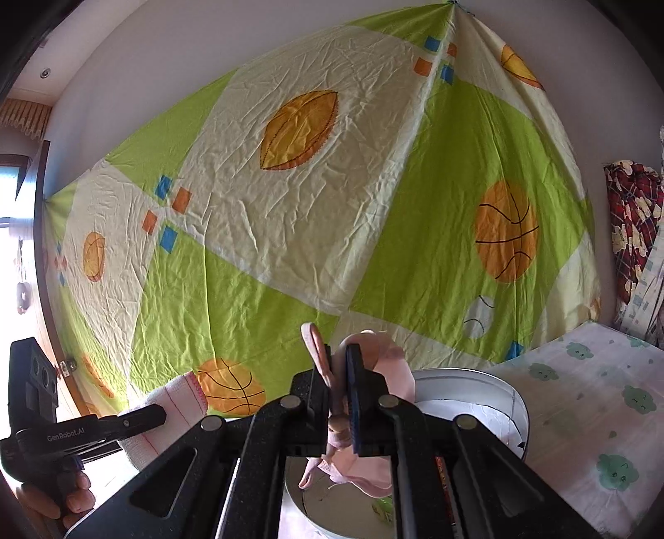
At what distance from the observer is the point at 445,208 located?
35.2 cm

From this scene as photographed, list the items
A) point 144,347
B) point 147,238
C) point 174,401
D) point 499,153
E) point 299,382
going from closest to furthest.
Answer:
1. point 299,382
2. point 174,401
3. point 499,153
4. point 147,238
5. point 144,347

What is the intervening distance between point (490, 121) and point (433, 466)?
1.567 ft

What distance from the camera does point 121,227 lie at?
1.273 feet

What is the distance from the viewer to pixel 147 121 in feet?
1.159

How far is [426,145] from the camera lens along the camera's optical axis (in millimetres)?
319

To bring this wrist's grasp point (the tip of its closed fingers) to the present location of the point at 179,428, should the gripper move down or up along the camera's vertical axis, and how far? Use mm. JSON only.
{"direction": "down", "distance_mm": 87}

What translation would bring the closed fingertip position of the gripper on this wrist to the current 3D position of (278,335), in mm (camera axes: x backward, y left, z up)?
(-259, 89, -42)

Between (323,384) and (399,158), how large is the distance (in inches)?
13.30

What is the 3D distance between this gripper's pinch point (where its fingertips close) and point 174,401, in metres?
0.156

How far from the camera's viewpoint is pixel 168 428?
157mm

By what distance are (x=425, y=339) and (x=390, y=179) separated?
0.254 m

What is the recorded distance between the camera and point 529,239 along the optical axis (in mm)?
329

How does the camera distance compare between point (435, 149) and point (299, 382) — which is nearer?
point (299, 382)

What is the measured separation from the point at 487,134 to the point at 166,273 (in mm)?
607

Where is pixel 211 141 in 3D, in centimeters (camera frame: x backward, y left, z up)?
(-34.7, 21.1, 24.7)

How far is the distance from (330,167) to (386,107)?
138mm

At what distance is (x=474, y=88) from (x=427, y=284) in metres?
0.372

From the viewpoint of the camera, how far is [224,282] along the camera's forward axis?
37.7 cm

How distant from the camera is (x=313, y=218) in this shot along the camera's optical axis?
354mm

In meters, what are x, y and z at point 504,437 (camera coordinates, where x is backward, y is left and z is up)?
(-0.208, -0.198, -0.177)

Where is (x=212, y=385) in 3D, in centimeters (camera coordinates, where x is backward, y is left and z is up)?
(-41.7, 23.1, -18.9)

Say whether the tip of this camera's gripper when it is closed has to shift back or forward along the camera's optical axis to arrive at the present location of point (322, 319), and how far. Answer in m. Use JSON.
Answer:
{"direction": "forward", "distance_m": 0.252}

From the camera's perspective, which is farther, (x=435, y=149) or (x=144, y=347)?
(x=144, y=347)

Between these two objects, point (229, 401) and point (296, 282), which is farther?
point (229, 401)

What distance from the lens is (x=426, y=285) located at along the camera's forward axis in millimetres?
377

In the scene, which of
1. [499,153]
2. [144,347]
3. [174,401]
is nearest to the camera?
[174,401]
